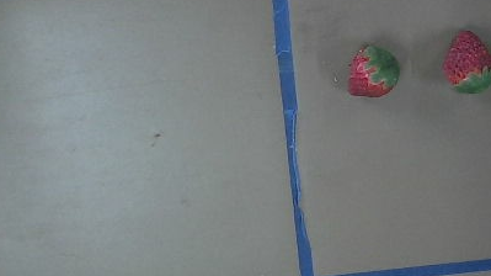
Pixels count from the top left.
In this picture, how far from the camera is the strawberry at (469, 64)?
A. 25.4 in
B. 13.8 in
B.
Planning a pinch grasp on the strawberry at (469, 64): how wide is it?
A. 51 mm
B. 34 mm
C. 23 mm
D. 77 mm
B.
